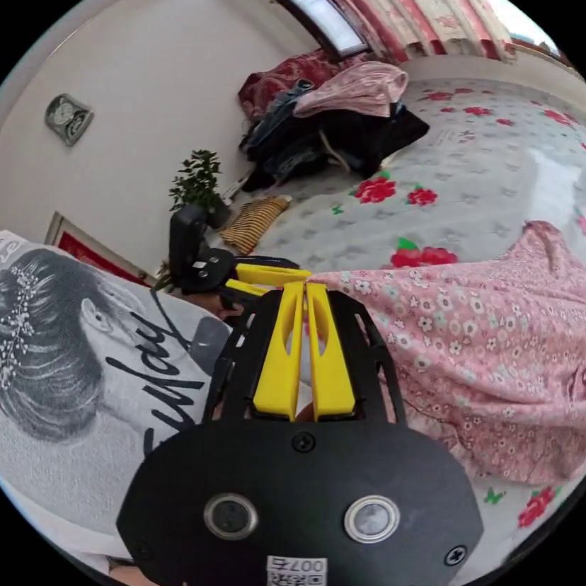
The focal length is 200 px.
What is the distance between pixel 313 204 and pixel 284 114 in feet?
1.16

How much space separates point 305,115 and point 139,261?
1.28m

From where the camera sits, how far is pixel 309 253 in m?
0.49

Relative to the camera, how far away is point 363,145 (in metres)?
0.46

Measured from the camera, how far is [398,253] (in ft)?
1.15

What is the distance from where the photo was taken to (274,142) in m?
0.64

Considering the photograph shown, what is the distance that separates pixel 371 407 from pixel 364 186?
0.61 m

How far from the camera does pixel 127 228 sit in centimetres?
94.8

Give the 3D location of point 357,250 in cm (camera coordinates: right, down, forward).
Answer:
(13.9, -9.0, 41.0)

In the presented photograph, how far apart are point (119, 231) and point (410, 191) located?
147.9 cm

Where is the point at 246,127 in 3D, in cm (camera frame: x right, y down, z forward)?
(-34.4, -121.5, 113.1)

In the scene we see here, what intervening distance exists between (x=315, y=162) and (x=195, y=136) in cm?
94.7

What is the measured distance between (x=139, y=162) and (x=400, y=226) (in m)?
1.40

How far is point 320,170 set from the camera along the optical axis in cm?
71.2

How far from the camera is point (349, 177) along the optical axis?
584 millimetres

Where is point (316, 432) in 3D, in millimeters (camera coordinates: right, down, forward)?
(6, 38, 47)

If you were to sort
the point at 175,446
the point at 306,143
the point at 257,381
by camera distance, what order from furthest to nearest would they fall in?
1. the point at 306,143
2. the point at 257,381
3. the point at 175,446

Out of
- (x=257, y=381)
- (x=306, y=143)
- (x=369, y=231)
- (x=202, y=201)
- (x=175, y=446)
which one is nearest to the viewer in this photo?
(x=175, y=446)

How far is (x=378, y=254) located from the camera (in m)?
0.38

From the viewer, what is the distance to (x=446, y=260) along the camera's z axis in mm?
281

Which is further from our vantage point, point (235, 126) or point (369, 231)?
point (235, 126)

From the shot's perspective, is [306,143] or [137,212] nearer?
[306,143]

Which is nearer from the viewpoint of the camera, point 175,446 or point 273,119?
point 175,446
